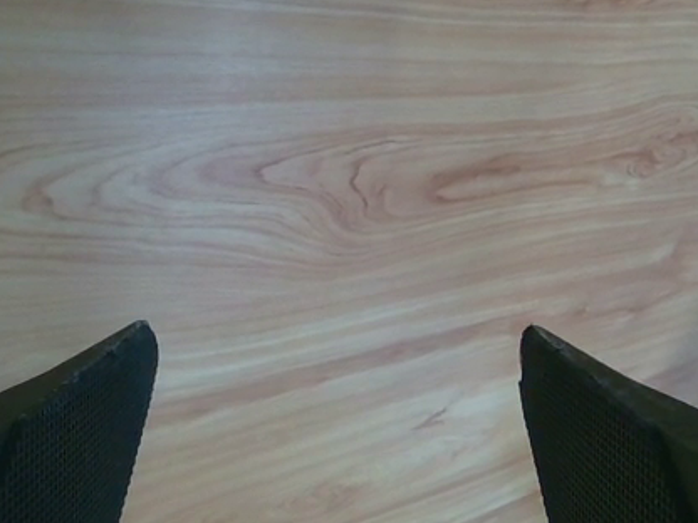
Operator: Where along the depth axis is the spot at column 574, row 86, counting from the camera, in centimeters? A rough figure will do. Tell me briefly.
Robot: Looking through the camera, the spot at column 574, row 86 is about 29cm away.
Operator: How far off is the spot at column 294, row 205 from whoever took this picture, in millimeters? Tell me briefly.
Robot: The z-distance from the camera to the spot at column 294, row 205 is 247mm.
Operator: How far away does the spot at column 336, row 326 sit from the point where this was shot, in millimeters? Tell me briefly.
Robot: The range from the camera to the spot at column 336, row 326 is 297mm.
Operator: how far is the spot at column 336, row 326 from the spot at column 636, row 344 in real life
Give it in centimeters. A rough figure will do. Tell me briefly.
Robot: From the spot at column 636, row 344 to the spot at column 336, row 326 it is 27cm.
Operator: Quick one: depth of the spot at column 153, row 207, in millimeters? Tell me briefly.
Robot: Seen from the camera, the spot at column 153, row 207 lies at a depth of 219mm.
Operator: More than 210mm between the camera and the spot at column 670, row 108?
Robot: yes
